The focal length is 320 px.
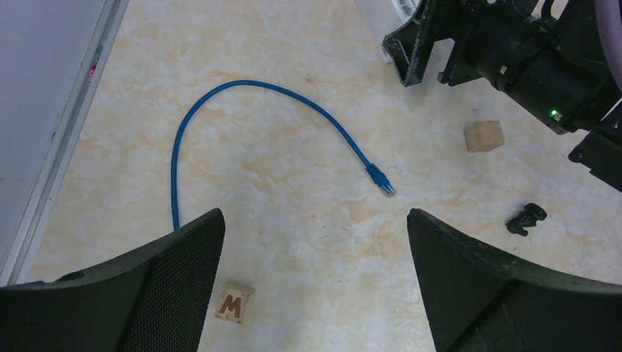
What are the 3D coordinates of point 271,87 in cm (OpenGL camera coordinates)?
(-5.4, 10.7, -38.3)

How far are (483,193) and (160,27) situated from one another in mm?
445

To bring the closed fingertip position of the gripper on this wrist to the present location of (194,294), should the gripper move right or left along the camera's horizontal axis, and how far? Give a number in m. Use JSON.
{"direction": "left", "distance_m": 0.043}

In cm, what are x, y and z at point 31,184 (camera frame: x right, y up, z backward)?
(-31.5, -0.9, -34.7)

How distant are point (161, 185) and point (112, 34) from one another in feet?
0.669

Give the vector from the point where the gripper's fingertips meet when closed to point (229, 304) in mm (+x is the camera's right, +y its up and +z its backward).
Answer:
(-82, -102, -150)

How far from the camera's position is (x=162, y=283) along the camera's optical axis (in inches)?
3.50

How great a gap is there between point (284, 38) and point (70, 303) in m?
0.400

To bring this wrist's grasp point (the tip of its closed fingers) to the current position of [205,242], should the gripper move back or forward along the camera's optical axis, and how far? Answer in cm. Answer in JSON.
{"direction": "back", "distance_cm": 2.7}

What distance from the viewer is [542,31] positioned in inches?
9.75

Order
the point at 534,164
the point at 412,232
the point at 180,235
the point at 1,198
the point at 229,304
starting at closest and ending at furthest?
the point at 180,235 → the point at 412,232 → the point at 229,304 → the point at 1,198 → the point at 534,164

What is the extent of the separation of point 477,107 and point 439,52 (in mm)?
89

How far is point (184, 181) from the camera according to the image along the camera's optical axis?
350 millimetres

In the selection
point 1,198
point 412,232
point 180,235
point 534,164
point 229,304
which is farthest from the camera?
point 534,164

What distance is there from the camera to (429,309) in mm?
121

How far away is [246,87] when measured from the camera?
0.382 metres

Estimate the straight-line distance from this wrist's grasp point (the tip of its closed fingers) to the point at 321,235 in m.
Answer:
0.208

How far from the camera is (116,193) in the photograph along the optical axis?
34.0cm

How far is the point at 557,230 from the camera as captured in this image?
14.98 inches

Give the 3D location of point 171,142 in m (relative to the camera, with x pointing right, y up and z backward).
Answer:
(-0.164, 0.038, -0.358)

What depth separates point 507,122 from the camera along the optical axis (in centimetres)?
40.7

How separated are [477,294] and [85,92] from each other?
1.470 feet

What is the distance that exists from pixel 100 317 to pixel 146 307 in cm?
1.8

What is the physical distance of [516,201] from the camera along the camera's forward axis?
0.384 m

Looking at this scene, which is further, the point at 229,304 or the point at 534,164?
the point at 534,164

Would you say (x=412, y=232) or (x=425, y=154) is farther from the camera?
(x=425, y=154)
